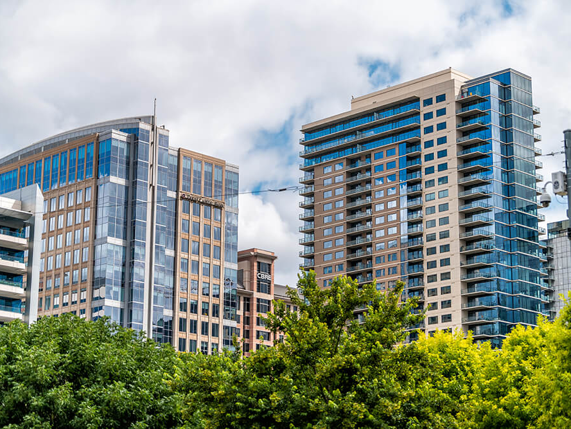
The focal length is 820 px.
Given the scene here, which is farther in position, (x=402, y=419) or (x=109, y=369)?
(x=109, y=369)

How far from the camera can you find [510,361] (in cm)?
4714

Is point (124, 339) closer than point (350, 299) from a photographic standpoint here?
No

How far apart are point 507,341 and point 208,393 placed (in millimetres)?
26280

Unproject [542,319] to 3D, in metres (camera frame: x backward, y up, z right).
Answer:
(-48.33, -6.17, 15.13)

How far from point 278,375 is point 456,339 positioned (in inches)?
1054

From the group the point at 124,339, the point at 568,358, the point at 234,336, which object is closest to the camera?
the point at 568,358

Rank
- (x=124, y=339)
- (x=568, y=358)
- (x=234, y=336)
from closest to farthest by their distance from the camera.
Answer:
(x=568, y=358) → (x=234, y=336) → (x=124, y=339)

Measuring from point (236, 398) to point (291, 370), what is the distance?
2.34 metres

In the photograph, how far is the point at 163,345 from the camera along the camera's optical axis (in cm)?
4875

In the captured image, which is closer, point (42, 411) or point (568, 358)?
point (568, 358)

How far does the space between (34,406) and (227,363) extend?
9554mm

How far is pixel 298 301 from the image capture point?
3387 centimetres

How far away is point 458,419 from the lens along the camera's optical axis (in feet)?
108

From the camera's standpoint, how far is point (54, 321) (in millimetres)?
43611

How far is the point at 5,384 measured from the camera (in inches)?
1533

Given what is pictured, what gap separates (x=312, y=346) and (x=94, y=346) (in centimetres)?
1421

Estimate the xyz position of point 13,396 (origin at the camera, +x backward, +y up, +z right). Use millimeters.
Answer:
(-37550, -8272, -12391)

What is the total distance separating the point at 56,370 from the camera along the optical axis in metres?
39.3

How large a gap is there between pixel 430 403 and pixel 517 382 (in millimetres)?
15947

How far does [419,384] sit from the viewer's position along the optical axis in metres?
32.0

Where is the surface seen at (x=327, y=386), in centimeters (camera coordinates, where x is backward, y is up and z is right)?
(-3091, -647, 157)

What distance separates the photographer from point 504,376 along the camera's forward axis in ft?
150
